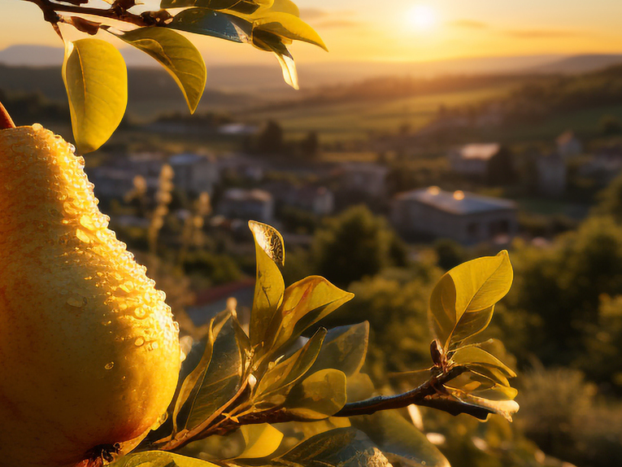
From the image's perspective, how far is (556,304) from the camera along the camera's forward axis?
36.0ft

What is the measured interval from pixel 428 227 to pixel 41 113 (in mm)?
16520

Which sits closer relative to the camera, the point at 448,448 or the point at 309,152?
the point at 448,448

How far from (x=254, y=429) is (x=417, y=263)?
12.9 metres

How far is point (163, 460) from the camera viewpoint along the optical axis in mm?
423

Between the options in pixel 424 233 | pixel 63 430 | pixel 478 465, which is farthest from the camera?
pixel 424 233

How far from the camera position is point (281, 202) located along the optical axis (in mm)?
18851

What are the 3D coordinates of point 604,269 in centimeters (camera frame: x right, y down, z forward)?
(384, 47, 1113)

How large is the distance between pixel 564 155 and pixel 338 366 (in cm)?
2689

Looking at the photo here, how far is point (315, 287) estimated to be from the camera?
56cm

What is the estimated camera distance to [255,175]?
792 inches

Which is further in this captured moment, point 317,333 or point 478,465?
point 478,465

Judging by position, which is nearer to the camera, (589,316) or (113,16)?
(113,16)

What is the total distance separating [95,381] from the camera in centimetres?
40

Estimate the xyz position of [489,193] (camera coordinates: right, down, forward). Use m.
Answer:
(5.16, -1.23, 24.14)

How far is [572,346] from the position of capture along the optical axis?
34.0ft

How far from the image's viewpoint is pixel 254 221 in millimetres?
500

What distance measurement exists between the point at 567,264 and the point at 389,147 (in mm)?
15915

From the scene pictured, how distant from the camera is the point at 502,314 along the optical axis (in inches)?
356

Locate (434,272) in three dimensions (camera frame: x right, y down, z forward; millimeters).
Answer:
(1541, 504, 10388)

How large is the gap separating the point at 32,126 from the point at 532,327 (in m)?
10.3

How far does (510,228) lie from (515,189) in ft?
13.5

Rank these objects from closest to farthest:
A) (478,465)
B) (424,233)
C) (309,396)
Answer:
1. (309,396)
2. (478,465)
3. (424,233)
